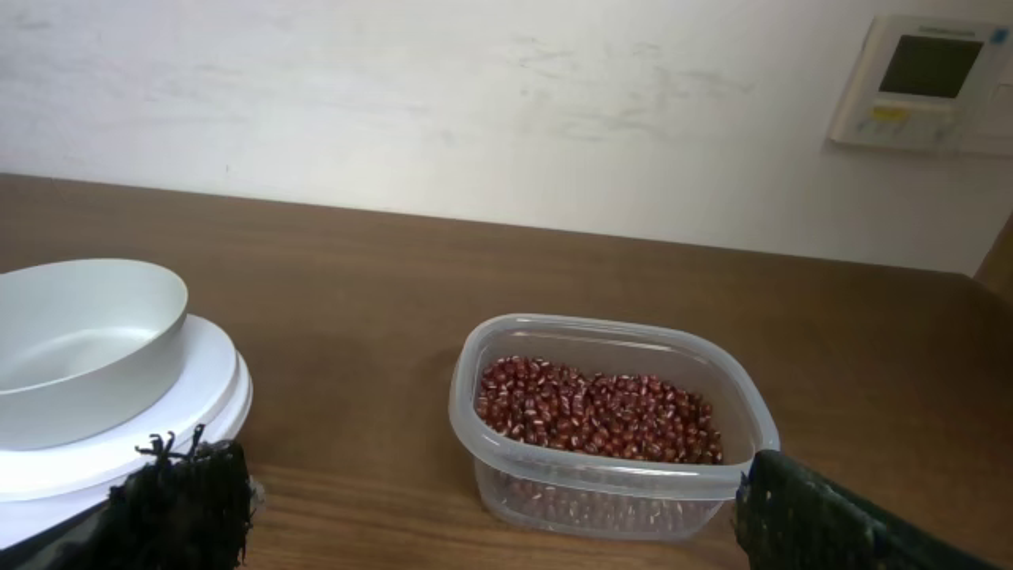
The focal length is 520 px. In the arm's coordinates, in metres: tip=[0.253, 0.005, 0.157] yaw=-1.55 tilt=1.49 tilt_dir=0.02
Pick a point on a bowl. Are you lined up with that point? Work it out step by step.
Bowl: pixel (92, 311)
Where the gripper would land, going straight down: below the picture
Gap right in the picture ≈ -0.241 m
Gap up in the picture ≈ 0.192 m
Picture right, in the arm's axes = (cos(yaw), sin(yaw)) = (cos(-1.55), sin(-1.55)) = (0.021, -1.000)
Picture up, in the arm's axes = (-sin(yaw), cos(yaw)) = (1.000, 0.021)
Move = gap right × picture right + gap up × picture up = -0.241 × (0.021, -1.000) + 0.192 × (1.000, 0.021) = (0.187, 0.245) m
Goal = tip + move = (0.253, 0.005) + (0.187, 0.245) = (0.440, 0.250) m
Length of the move = √(0.187² + 0.245²) = 0.308 m
Lined up (within 0.02 m)? 0.308 ≥ 0.02, so no
